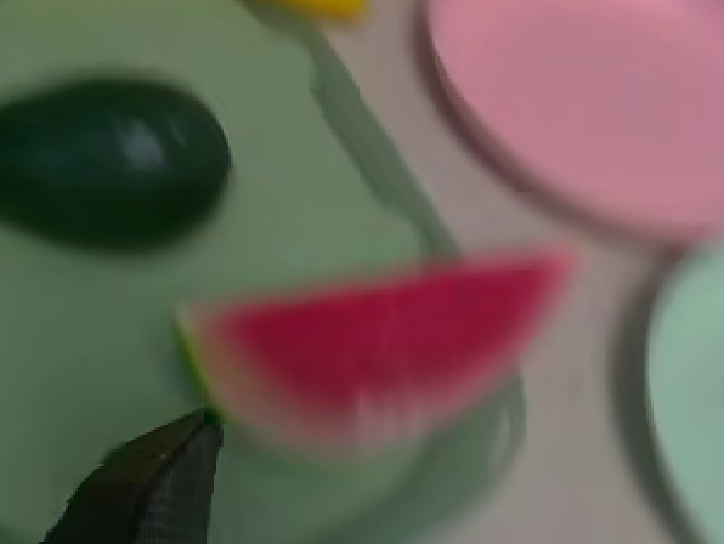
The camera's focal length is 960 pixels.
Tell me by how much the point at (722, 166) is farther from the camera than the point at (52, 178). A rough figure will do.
5 inches
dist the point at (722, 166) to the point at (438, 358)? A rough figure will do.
7 inches
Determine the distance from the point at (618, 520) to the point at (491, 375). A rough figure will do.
3 inches
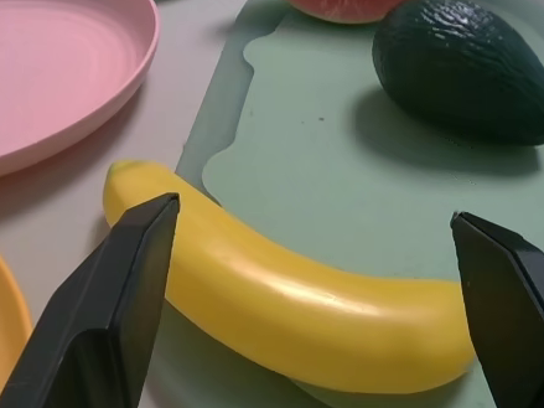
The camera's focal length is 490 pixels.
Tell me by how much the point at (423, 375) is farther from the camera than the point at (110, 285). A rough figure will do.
2 inches
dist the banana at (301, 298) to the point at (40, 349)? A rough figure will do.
3 inches
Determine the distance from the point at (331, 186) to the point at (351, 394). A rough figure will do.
4 inches
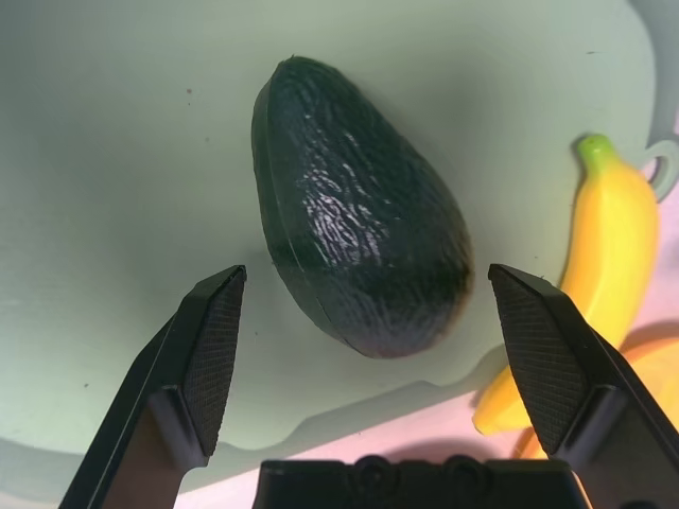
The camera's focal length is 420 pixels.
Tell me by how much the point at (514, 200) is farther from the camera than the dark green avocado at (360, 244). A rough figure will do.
3 inches
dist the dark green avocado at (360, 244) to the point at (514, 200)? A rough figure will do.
4 inches
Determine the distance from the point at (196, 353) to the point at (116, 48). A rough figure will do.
4 inches
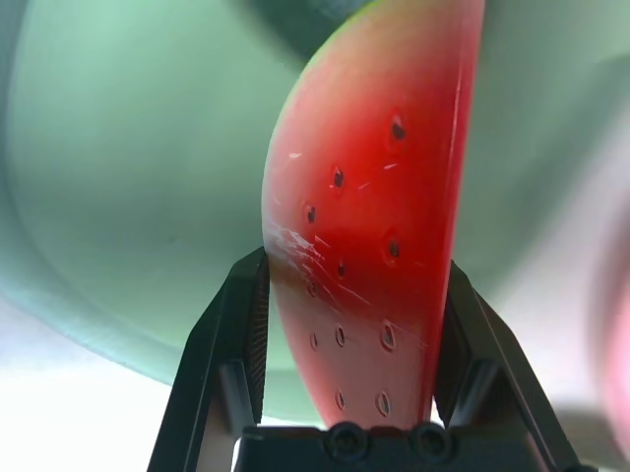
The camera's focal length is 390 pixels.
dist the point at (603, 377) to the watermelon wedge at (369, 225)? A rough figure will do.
7 inches
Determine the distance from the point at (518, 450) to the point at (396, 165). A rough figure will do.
2 inches
